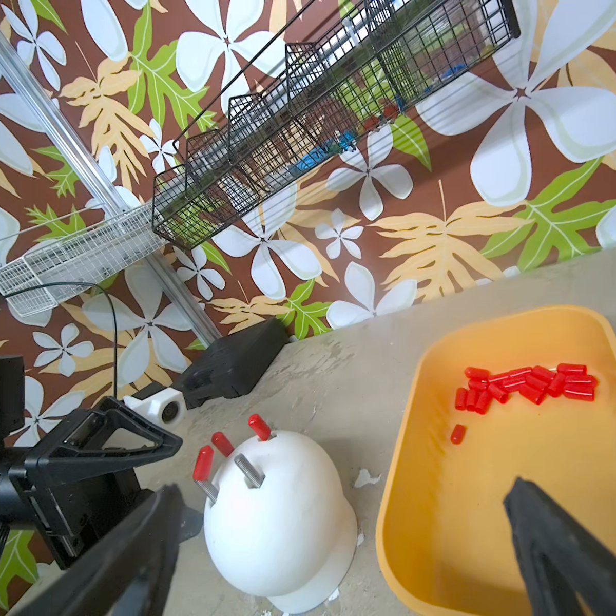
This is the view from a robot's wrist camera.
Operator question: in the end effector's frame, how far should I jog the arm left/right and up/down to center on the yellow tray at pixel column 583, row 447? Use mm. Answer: 183 millimeters right; 122 millimeters down.
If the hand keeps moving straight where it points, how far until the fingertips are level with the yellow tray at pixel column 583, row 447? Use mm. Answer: 133 millimeters.
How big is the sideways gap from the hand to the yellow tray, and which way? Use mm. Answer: 183 millimeters right.
